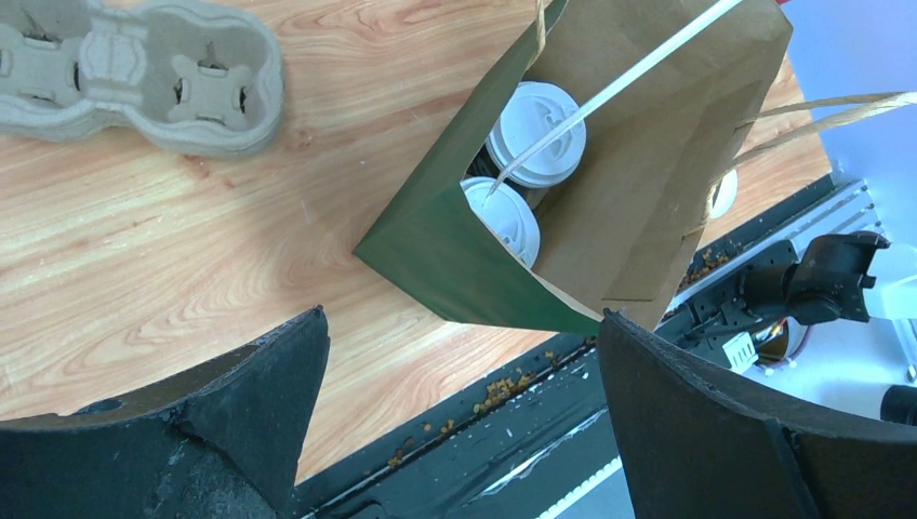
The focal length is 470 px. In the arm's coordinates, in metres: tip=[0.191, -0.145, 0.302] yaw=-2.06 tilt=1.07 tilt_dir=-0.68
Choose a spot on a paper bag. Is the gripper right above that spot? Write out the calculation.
Paper bag: pixel (619, 216)
Where the gripper would land: (354, 326)
Error right in the image ≈ 0.139 m
Error up in the image ≈ 0.069 m
Image right, in the arm's axes = (cos(yaw), sin(yaw)) = (cos(-2.06), sin(-2.06)) = (-0.470, -0.883)
Image up, in the arm's axes = (-sin(yaw), cos(yaw)) = (0.883, -0.470)
Move = error right · image right + error up · image up = 0.139 · (-0.470, -0.883) + 0.069 · (0.883, -0.470) = (-0.004, -0.155) m
Goal = tip + move = (0.191, -0.145) + (-0.004, -0.155) = (0.187, -0.300) m
Distance to move = √((-0.004)² + (-0.155)²) = 0.155 m
Lined up (within 0.02 m)? 0.155 ≥ 0.02, so no
